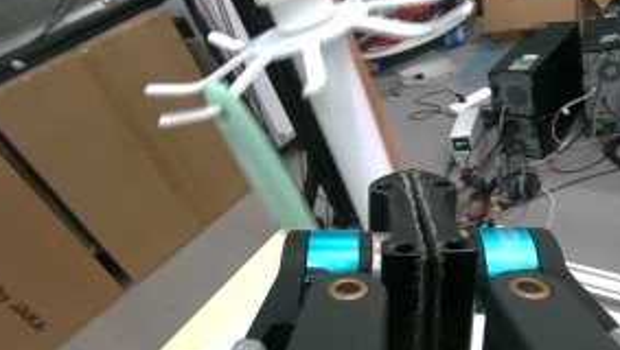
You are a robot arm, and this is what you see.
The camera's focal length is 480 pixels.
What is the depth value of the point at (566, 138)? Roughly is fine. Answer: 1.7 meters
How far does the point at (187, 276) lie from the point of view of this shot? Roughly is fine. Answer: 2.0 meters
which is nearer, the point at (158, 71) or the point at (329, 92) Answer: the point at (329, 92)
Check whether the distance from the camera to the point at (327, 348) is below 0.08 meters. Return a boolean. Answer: true
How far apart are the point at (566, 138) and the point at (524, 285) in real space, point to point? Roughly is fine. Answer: 1.9 meters
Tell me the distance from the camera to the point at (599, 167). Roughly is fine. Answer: 1.5 meters
